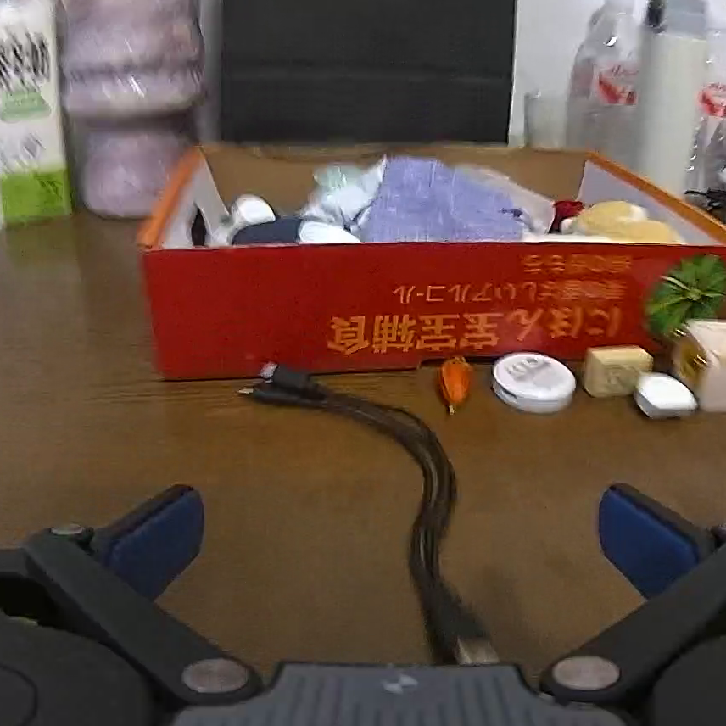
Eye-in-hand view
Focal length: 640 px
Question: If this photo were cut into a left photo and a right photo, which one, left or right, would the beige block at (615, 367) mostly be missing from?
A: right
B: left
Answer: B

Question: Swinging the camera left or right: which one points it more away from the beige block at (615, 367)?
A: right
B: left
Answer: B

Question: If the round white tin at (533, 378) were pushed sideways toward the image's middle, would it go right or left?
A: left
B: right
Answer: A

